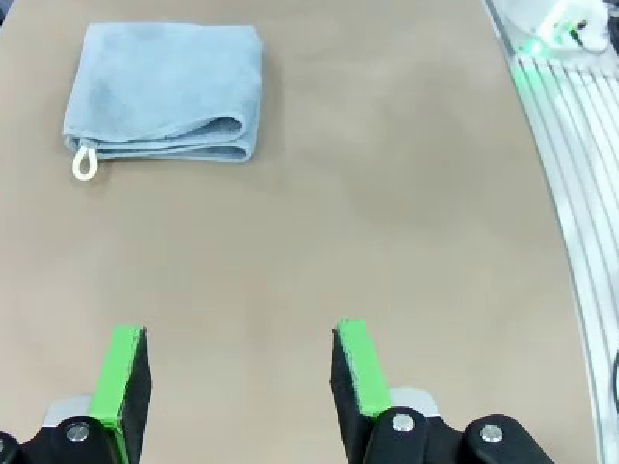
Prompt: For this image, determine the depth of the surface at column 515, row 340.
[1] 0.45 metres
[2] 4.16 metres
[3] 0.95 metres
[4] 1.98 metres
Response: [1] 0.45 metres

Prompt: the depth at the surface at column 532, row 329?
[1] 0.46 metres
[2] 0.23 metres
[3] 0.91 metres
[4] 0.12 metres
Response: [1] 0.46 metres

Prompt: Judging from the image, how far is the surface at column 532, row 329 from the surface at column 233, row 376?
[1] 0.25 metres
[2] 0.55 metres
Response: [1] 0.25 metres

